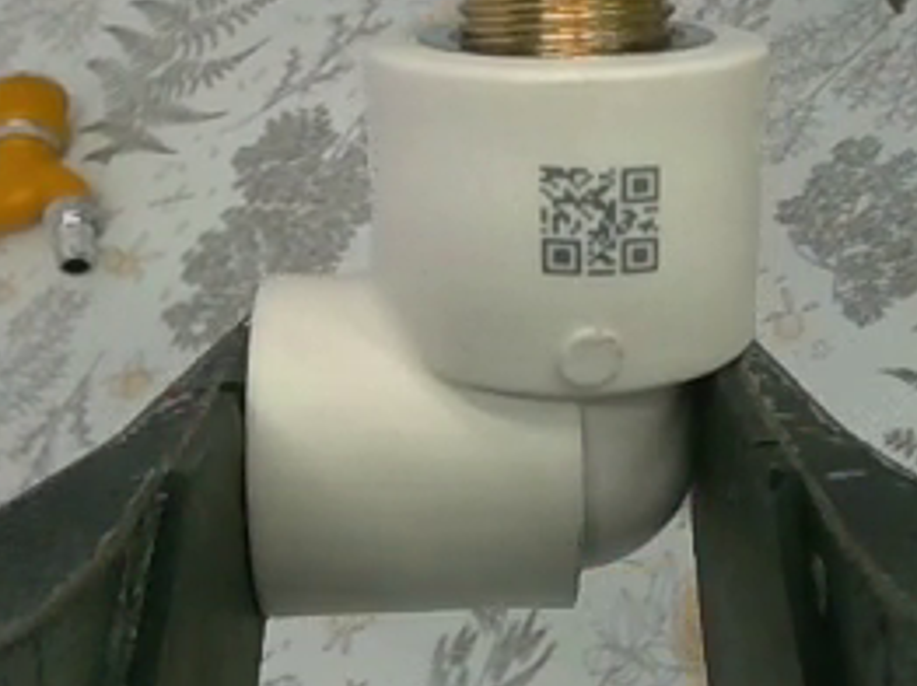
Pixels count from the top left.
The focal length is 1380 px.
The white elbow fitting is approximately 4.6 cm in width.
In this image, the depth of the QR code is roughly 11.5 cm.
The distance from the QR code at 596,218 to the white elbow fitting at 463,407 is 2.2 cm.
